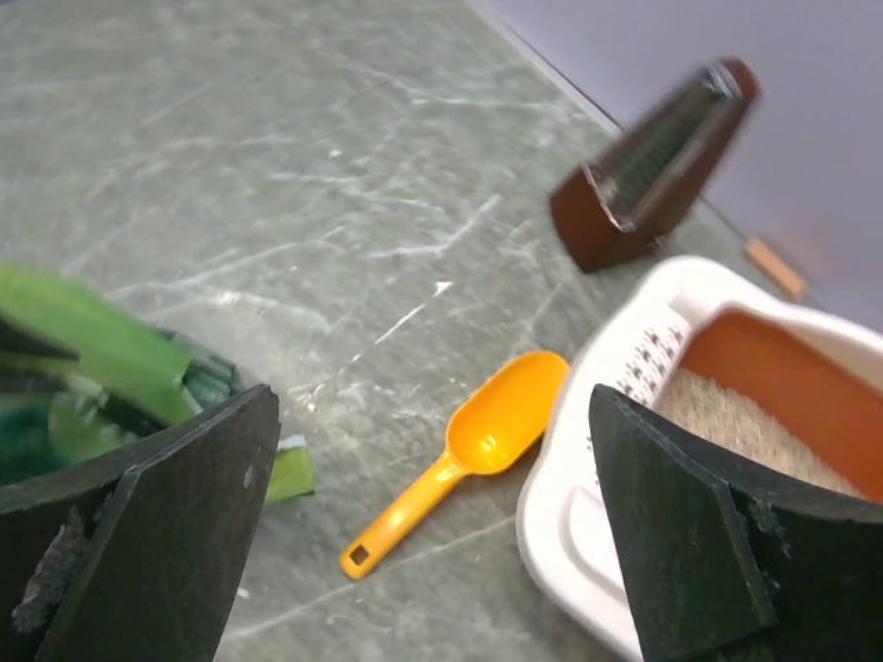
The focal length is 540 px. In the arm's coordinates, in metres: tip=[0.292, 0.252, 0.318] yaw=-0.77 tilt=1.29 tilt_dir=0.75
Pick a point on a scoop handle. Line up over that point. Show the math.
Scoop handle: pixel (409, 509)
Spot straight below the gripper: (386, 503)
Gap right in the image ~ 0.015 m
Gap up in the image ~ -0.007 m
Image right, in the arm's axes = (cos(yaw), sin(yaw)) = (cos(-0.77), sin(-0.77)) = (0.718, -0.696)
Image up, in the arm's axes = (-sin(yaw), cos(yaw)) = (0.696, 0.718)
Move = gap right * image right + gap up * image up = 0.015 * (0.718, -0.696) + (-0.007) * (0.696, 0.718) = (0.006, -0.015) m
Target = tip + move = (0.292, 0.252) + (0.006, -0.015) = (0.298, 0.237) m
Distance to move = sqrt(0.006**2 + (-0.015)**2) = 0.016 m
Already lined up (within 0.02 m)? 0.016 < 0.02, so yes
